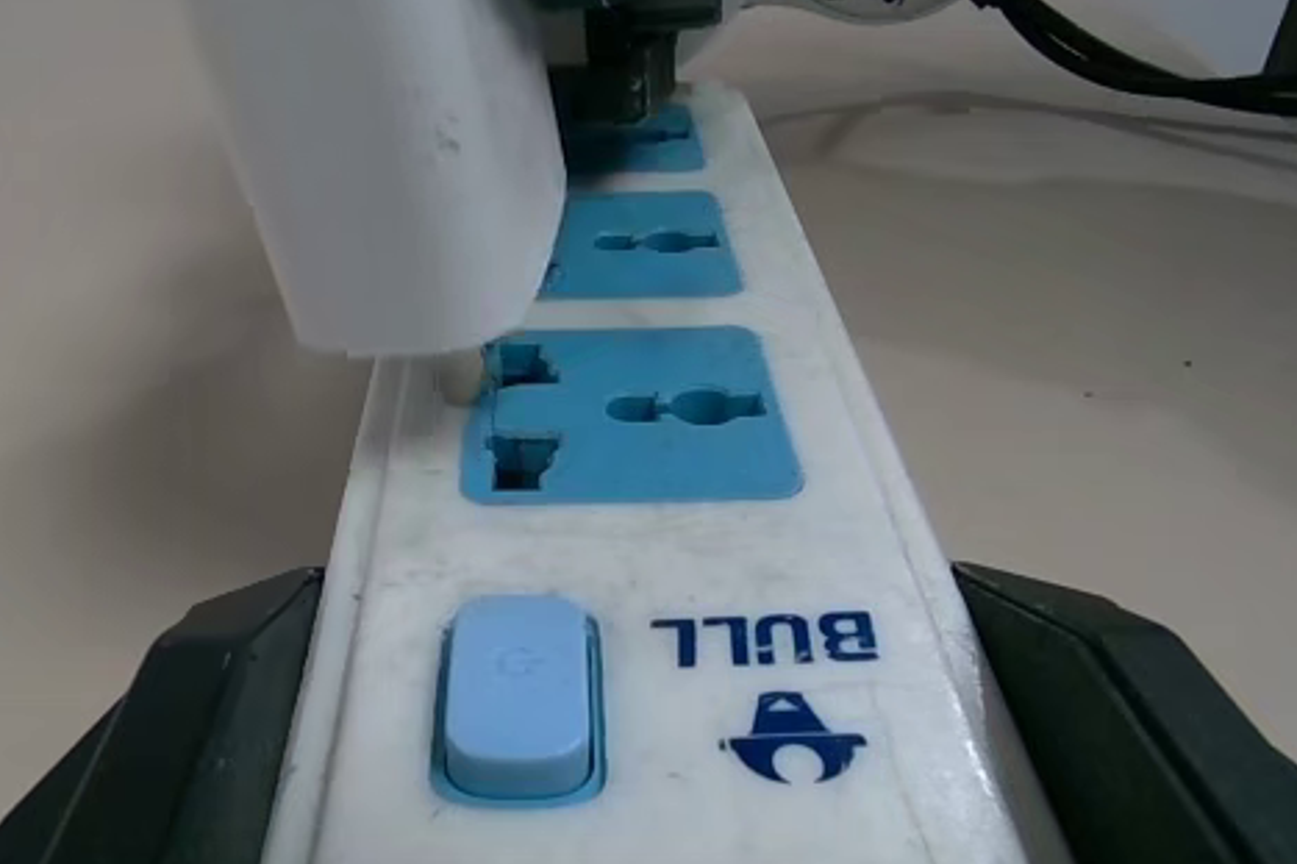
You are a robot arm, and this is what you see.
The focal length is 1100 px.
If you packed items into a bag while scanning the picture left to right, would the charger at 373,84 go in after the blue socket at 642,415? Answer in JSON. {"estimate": "no"}
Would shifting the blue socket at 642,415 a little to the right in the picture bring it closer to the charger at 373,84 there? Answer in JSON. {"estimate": "no"}
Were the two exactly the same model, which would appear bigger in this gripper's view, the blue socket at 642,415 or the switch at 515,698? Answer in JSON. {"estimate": "the switch"}
